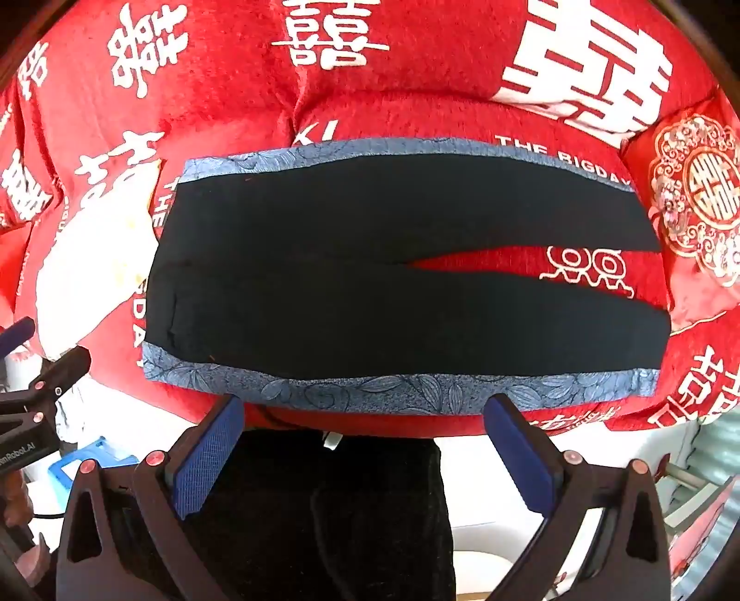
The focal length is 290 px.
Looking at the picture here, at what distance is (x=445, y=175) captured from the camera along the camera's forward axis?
0.329 meters

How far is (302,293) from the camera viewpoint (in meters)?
0.313

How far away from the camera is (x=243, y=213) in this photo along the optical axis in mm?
343

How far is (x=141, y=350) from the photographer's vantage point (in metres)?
0.340

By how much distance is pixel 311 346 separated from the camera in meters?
0.302

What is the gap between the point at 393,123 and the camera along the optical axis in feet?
1.197

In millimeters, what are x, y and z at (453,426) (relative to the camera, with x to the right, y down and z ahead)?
(110, 139, 320)

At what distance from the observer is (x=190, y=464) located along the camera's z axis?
0.068 meters

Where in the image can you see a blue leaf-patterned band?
[393, 389]

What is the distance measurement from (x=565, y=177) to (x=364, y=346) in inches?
15.45

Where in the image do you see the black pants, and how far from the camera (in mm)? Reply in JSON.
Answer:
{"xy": [370, 273], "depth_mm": 309}

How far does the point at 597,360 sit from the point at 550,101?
0.411 meters

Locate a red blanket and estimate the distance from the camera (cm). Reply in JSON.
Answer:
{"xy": [416, 83], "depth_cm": 32.8}

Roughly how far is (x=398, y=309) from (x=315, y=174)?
0.215 metres

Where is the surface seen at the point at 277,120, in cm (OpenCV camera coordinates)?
(-15.2, -33.8, 40.1)

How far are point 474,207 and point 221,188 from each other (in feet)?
1.157

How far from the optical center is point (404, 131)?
359mm

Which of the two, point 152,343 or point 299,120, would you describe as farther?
point 299,120

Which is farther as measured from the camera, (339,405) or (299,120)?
(299,120)
